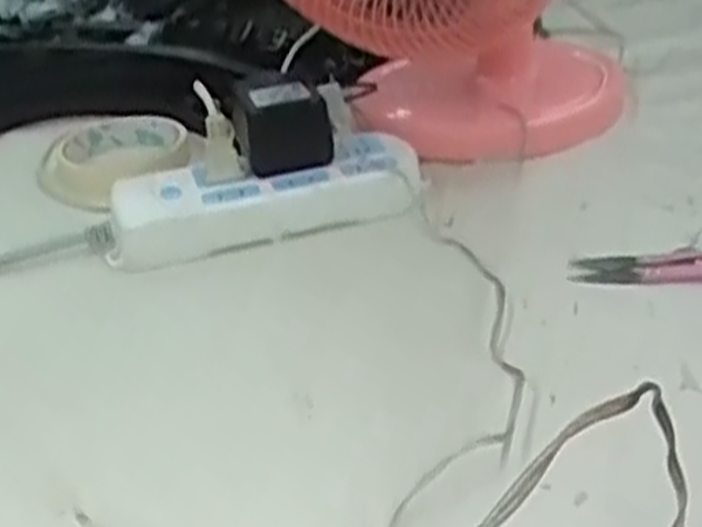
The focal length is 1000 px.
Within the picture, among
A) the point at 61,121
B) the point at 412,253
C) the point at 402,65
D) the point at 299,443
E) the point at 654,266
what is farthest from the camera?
the point at 61,121

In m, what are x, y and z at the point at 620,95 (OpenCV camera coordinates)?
(0.209, -0.130, 0.774)

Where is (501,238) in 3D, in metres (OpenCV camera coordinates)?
(0.085, -0.014, 0.562)

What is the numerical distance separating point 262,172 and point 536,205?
0.544 ft

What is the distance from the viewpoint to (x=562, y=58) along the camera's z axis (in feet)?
2.39

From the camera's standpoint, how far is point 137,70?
788 mm

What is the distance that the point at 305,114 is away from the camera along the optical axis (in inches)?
23.24

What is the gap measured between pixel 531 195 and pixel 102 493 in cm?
30.8

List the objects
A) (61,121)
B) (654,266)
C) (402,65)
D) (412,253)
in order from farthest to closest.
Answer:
(61,121) > (402,65) > (412,253) > (654,266)

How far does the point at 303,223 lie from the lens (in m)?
0.60

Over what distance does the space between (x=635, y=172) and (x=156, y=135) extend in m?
0.35

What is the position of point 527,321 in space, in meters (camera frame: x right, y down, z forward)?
(0.086, 0.029, 0.489)

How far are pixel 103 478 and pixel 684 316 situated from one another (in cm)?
27.6

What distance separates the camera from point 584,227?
54.4 centimetres

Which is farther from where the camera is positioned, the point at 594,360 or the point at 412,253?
the point at 412,253

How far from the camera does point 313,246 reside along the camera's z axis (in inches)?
23.06

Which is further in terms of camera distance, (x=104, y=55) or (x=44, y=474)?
(x=104, y=55)

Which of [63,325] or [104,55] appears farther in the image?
[104,55]

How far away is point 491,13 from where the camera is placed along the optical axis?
0.62m

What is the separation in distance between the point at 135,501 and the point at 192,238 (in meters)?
0.21

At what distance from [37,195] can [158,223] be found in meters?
0.15

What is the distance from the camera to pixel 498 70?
74.6cm

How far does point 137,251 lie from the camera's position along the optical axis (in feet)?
1.89
